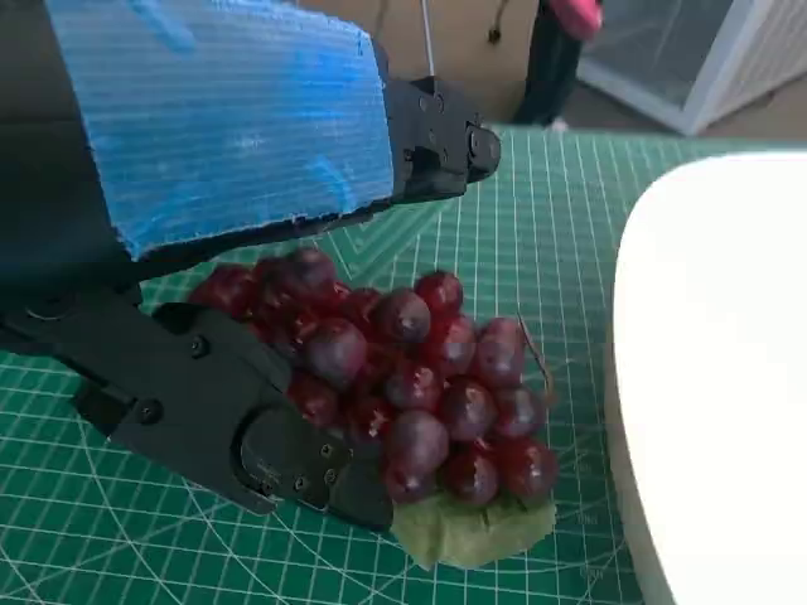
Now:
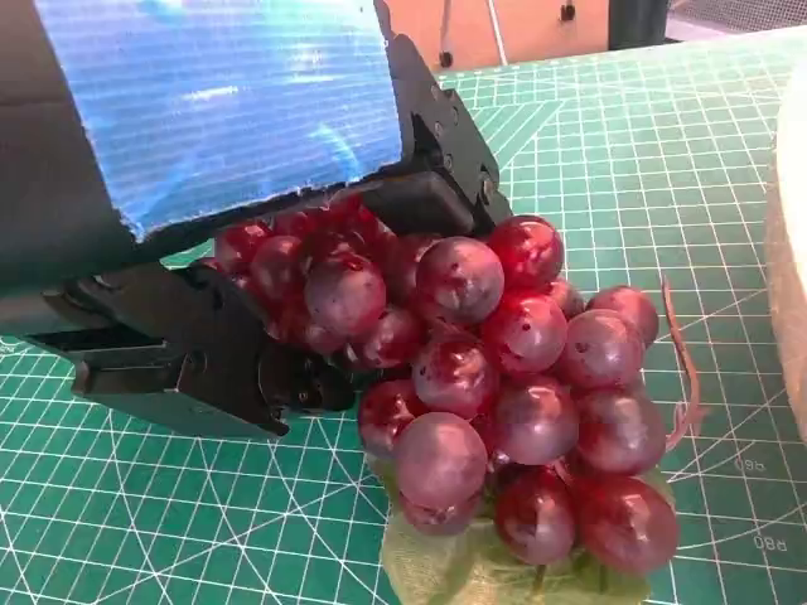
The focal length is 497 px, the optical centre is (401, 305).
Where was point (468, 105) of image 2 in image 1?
hidden
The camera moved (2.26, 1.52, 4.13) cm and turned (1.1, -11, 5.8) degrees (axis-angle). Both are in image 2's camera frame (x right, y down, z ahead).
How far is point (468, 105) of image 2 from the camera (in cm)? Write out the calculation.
Same point in image 1: hidden, so can't triangulate
Depth: about 25.5 cm
